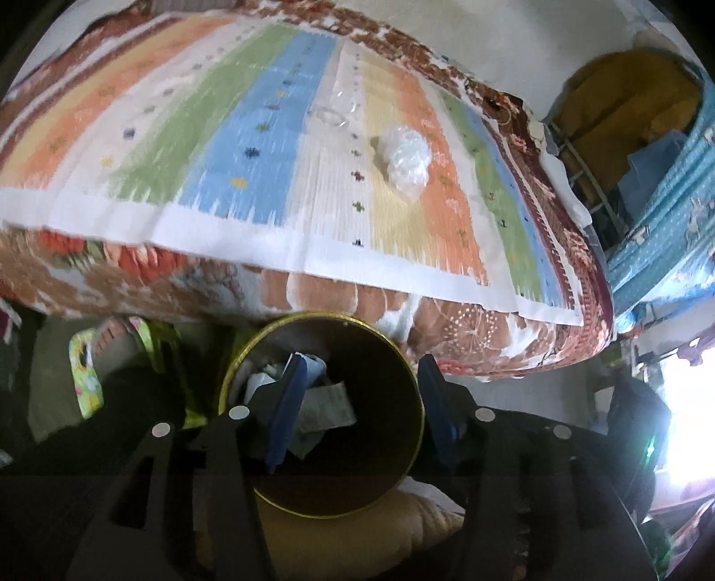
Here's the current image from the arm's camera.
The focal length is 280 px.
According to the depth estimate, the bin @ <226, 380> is 24.1 centimeters from the camera.
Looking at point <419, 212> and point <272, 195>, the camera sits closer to point <272, 195>.
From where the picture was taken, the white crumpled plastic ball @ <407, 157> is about 34.3 centimeters away.
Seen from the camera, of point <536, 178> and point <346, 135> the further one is point <536, 178>.
